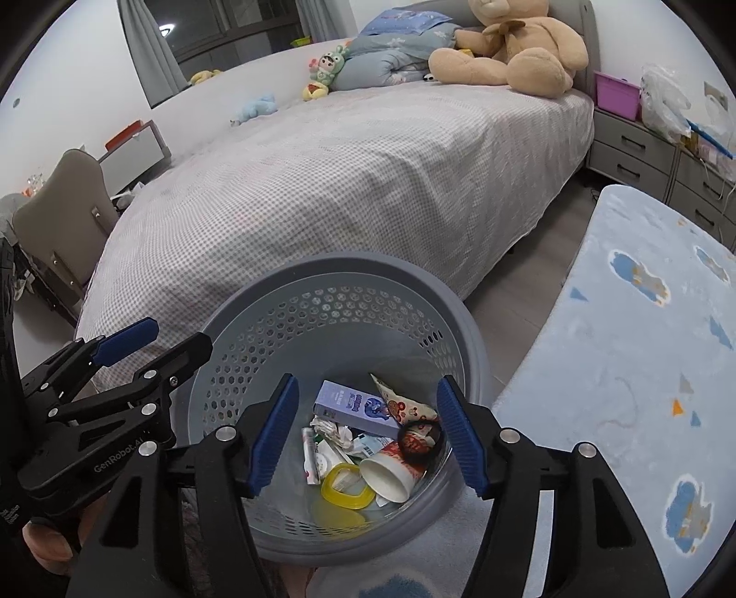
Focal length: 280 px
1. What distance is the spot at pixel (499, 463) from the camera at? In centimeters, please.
I'd say 6 cm.
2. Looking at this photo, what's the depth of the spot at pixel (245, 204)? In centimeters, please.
Roughly 31 cm from the viewpoint.
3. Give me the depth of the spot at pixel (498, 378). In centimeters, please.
It's 60 cm away.
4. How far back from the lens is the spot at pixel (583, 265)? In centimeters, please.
It's about 22 cm away.
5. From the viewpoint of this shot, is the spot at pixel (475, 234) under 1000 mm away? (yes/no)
Yes.
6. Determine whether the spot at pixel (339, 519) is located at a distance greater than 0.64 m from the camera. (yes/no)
No.
